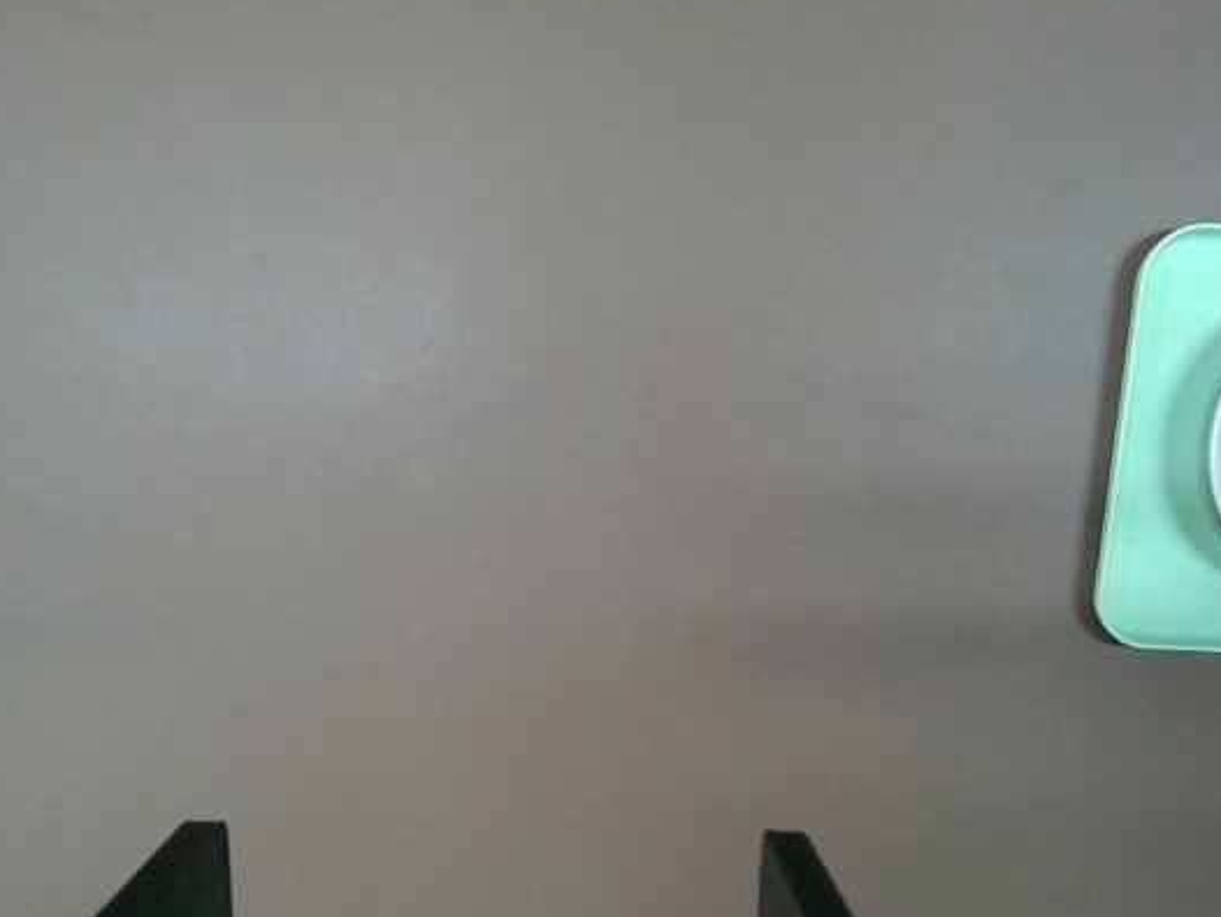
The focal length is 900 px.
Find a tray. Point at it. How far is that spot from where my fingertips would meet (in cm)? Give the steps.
Where the fingertips would meet: at (496, 881), depth ≈ 16.4 cm
Tray: at (1178, 583), depth ≈ 57.9 cm
Forward = object depth − fingertip depth = 57.9 − 16.4 = 41.5 cm
Right of the fingertips ≈ 41.6 cm
Down from the fingertips ≈ -3.5 cm
Straight-line distance = √(forward² + right² + down²) = √(41.5² + 41.6² + (-3.5)²) = 58.9 cm
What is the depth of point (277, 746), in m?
0.631
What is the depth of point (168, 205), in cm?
58.2
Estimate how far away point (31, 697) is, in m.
0.636
